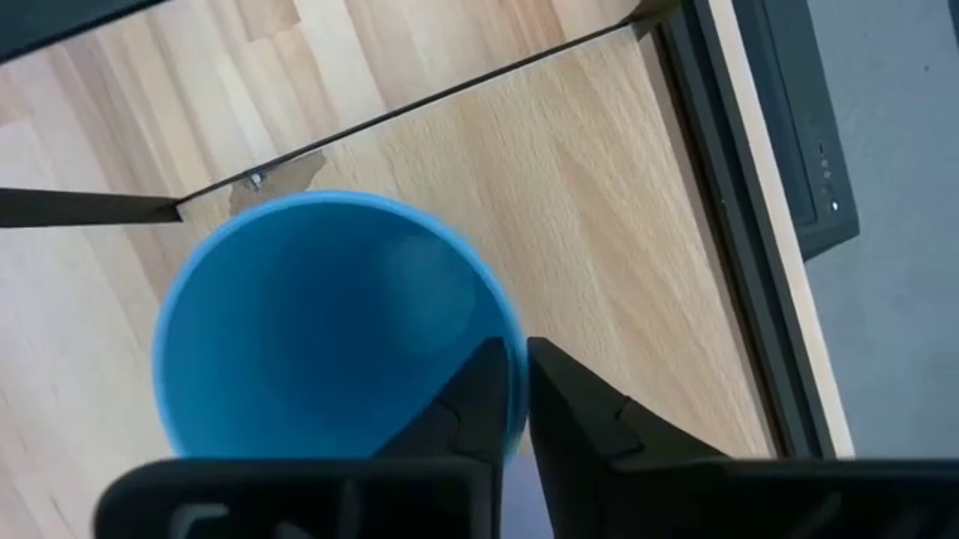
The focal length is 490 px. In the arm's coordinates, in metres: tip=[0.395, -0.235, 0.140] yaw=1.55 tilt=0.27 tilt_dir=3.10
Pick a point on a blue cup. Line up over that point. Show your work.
Blue cup: at (334, 304)
Going straight down, the gripper lands at: (500, 297)
Error right in the picture: about -0.056 m
Error up in the picture: about 0.003 m
Picture right, in the arm's axes = (cos(yaw), sin(yaw)) = (cos(1.55), sin(1.55)) = (0.021, 1.000)
Picture up, in the arm's axes = (-sin(yaw), cos(yaw)) = (-1.000, 0.021)
Move = error right * picture right + error up * picture up = -0.056 * (0.021, 1.000) + 0.003 * (-1.000, 0.021) = (-0.004, -0.056) m
Target = tip + move = (0.395, -0.235) + (-0.004, -0.056) = (0.391, -0.291) m
Length of the move = sqrt((-0.004)^2 + (-0.056)^2) = 0.056 m
Lined up before the move (within 0.02 m)? 0.056 >= 0.02, so no
